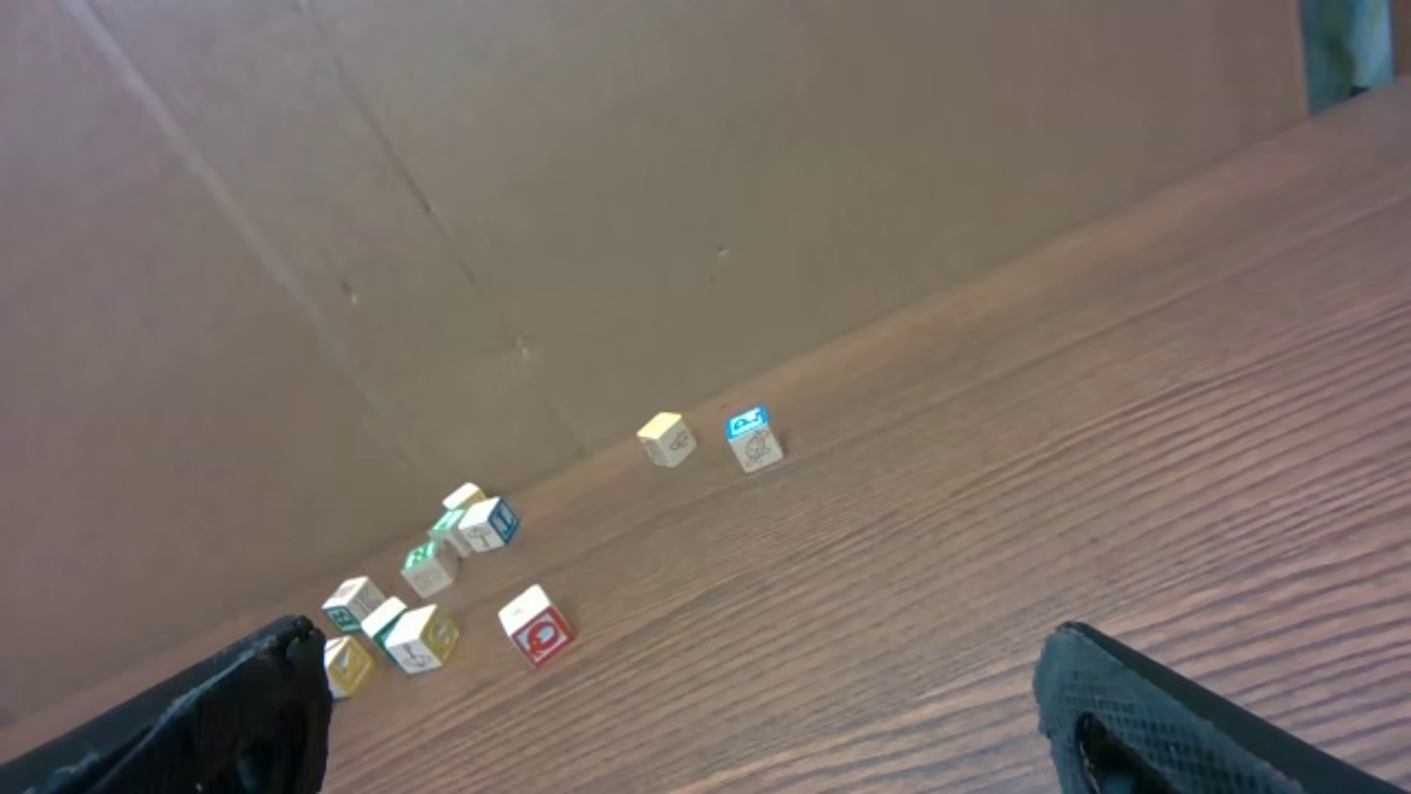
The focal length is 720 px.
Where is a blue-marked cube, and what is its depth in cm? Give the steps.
Pixel: (492, 521)
Edges: (462, 537), (513, 512)
Span in the image = √((513 − 462)² + (537 − 512)²) = 57 px
True span ≈ 4.5 cm
Distance from the camera = focal length × true span ÷ span in the image = 720 × 4.5 ÷ 57 = 56.8 cm
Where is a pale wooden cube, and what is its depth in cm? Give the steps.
Pixel: (752, 440)
Edges: (741, 412), (762, 466)
Span in the image = √((762 − 741)² + (466 − 412)²) = 58 px
True span ≈ 4.0 cm
Distance from the camera = focal length × true span ÷ span in the image = 720 × 4.0 ÷ 58 = 49.7 cm
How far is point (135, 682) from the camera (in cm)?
71.0
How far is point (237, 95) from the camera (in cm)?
53.3
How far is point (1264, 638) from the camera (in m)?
0.247
